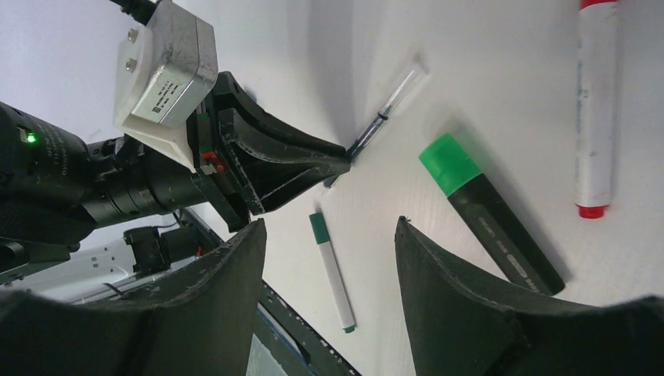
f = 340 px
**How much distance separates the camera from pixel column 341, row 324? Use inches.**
I'd say 13.1 inches.

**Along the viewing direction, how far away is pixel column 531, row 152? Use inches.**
Around 7.0 inches.

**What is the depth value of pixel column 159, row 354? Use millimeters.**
Approximately 58 millimeters.

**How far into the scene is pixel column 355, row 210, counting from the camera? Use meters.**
The camera is 0.298 meters from pixel column 355, row 210.

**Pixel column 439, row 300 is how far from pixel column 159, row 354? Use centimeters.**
I'd say 6.5 centimeters.

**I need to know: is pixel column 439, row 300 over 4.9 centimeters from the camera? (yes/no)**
Yes

